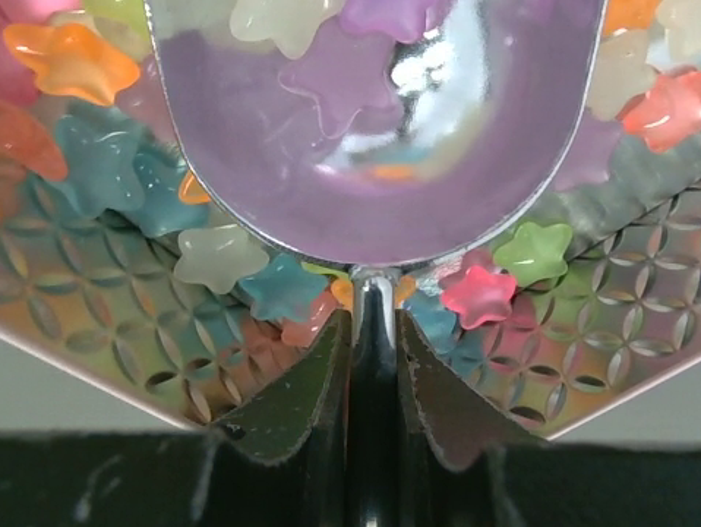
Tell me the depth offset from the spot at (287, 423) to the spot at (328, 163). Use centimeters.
About 4.2 centimetres.
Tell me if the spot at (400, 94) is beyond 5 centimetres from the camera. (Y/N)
Y.
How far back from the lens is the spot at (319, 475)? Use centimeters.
About 6.9 centimetres.
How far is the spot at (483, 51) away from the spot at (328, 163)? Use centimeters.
About 3.9 centimetres.
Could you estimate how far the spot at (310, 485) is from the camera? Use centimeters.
About 6.3 centimetres.
